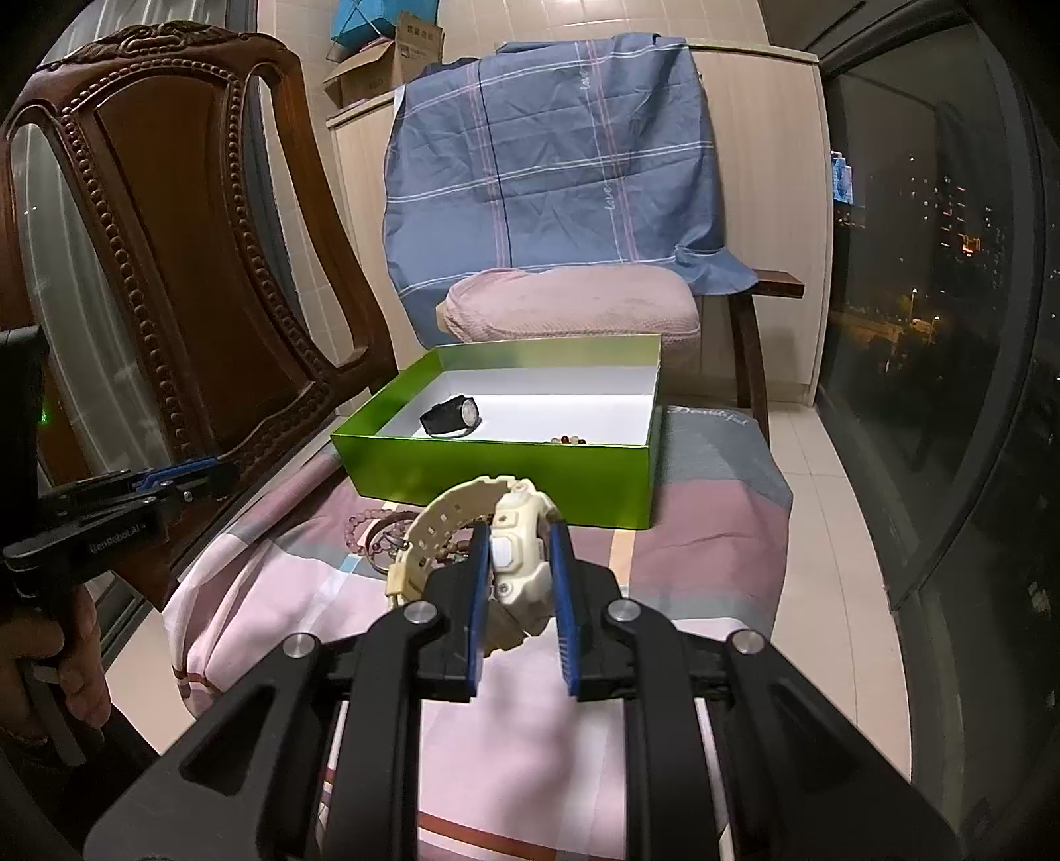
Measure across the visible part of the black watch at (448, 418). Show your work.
True span: about 6.3 cm
Edge pixels: (424, 429), (477, 407)
Span in the image = sqrt((477 - 424)^2 + (429 - 407)^2) = 57 px
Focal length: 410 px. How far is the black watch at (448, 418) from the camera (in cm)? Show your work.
Depth = focal length * true span / span in the image = 410 * 6.3 / 57 = 45.3 cm
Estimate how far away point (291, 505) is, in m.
0.335
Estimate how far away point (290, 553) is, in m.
0.314
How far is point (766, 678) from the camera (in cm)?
5.2
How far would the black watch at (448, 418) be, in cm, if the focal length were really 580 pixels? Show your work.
Depth = focal length * true span / span in the image = 580 * 6.3 / 57 = 64.1 cm
